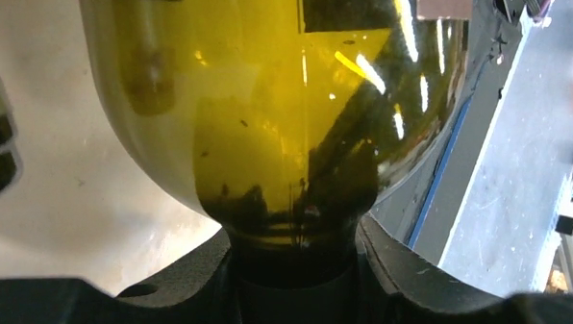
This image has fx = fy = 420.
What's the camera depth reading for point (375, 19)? 6.2 centimeters
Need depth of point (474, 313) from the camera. 4.3 centimeters
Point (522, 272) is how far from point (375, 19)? 57.4 centimeters
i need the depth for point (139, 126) 6.9 centimeters
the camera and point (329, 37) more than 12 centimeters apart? No
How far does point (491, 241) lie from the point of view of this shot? 40.8 centimeters
